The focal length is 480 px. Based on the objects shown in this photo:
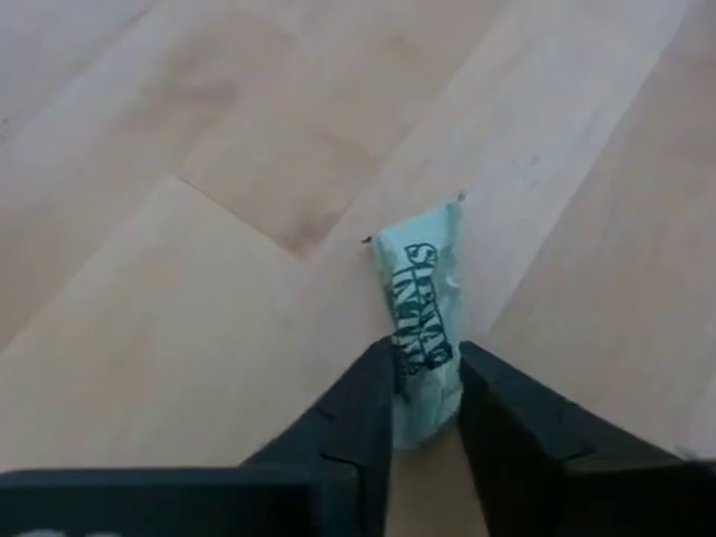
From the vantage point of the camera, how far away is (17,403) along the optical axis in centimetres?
10.9

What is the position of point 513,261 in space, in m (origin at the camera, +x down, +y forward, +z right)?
(-0.002, 0.114, 0.037)

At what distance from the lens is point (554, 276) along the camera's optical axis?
0.112m

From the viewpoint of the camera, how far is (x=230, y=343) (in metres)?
0.111

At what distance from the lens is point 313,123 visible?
0.428 feet

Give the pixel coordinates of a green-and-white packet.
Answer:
(418, 305)

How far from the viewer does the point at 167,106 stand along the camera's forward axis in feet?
0.443

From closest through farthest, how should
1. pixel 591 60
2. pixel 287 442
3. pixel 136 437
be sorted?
pixel 287 442 < pixel 136 437 < pixel 591 60

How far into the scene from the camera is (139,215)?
12.4cm

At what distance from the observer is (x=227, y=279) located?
11.6 centimetres

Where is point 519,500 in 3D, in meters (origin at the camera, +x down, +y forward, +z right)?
(0.034, 0.070, 0.024)

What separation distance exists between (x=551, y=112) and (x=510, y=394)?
0.084 metres

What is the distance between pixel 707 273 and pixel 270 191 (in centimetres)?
10.7

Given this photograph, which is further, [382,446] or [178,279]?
[178,279]

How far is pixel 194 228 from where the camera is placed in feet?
0.398

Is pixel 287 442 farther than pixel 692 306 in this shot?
No

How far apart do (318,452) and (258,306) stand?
0.190ft
